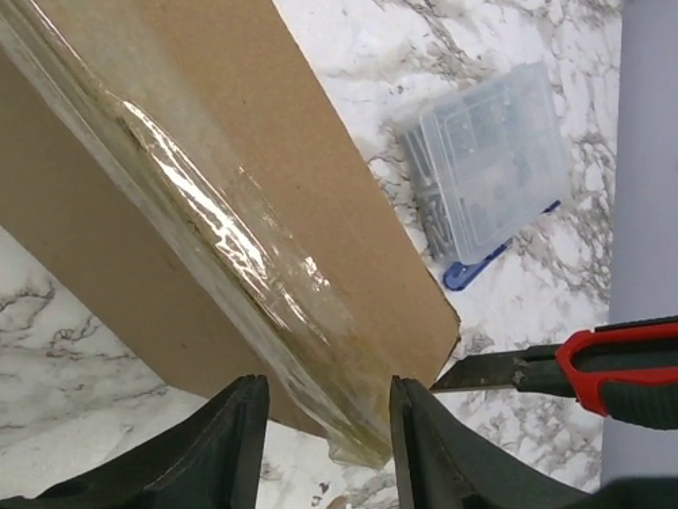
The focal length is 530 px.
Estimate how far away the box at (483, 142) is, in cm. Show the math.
True size: about 13.5 cm
Opposite edges: (470, 88), (507, 240)
Size in the image = sqrt((507 - 470)^2 + (240 - 88)^2) = 156 px
Depth = focal length * true size / size in the image = 530 * 13.5 / 156 = 45.9 cm
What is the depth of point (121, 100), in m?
0.12
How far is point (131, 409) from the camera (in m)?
0.30
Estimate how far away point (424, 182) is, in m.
0.44
